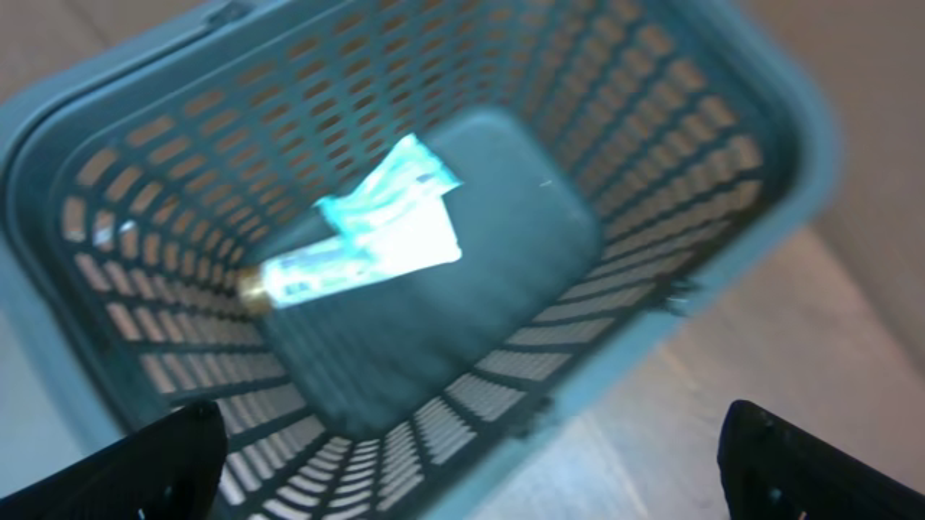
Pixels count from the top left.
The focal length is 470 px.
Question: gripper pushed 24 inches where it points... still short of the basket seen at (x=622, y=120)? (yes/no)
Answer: no

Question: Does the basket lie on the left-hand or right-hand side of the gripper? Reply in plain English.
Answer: In this image, the basket sits on the gripper's right.

